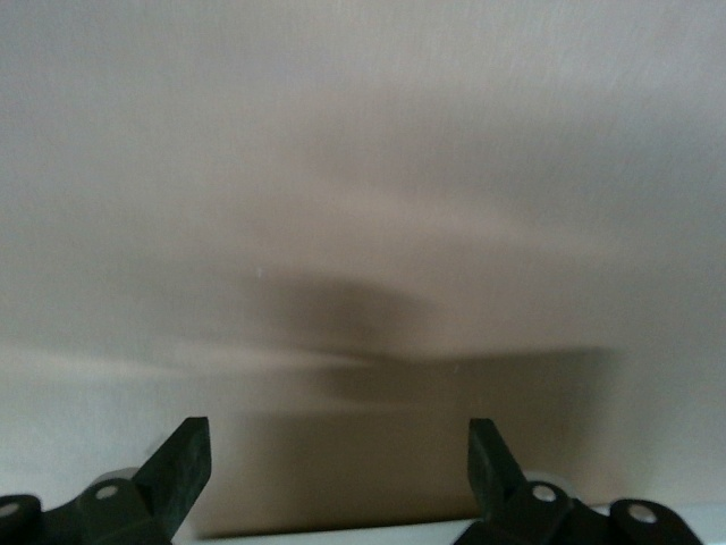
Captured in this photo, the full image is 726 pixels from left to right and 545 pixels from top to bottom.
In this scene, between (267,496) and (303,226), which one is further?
(267,496)

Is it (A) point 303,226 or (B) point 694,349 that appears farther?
(B) point 694,349

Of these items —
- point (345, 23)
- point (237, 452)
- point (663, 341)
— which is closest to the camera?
point (345, 23)

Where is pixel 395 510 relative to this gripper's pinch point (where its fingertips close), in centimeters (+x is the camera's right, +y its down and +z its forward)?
(2.7, 7.3, 8.9)

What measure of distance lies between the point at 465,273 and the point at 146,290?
128 millimetres

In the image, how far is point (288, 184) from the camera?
15.5cm

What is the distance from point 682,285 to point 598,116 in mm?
84

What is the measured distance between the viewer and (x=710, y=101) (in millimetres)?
143

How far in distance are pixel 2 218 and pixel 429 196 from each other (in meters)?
0.157

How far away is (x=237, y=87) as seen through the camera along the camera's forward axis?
13.9cm

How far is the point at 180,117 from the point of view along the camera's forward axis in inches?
5.66

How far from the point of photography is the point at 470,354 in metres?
0.196

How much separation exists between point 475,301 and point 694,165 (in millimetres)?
91

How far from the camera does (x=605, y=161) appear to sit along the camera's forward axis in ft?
0.500

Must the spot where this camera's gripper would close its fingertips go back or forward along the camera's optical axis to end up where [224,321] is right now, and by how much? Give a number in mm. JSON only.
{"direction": "forward", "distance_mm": 20}

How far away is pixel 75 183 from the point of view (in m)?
0.154

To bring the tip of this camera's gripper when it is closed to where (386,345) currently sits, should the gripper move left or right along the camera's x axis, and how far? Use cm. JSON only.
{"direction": "right", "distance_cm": 1.9}

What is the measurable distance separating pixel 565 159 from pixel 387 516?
0.709 feet

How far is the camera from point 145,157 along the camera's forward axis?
15.0 centimetres

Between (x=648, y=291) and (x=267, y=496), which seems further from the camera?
(x=267, y=496)

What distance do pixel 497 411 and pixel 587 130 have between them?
0.440 ft

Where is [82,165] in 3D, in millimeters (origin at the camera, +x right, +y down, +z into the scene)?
(-99, -39, 151)

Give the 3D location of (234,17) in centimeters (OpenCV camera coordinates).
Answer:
(-3.9, -7.7, 13.0)

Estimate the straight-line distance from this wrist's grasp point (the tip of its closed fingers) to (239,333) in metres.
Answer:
0.063

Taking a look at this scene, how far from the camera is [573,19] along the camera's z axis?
0.131 m

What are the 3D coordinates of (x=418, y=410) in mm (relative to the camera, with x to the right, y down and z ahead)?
(25, 64, 213)

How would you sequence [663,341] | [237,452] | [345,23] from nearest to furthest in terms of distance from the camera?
[345,23], [663,341], [237,452]
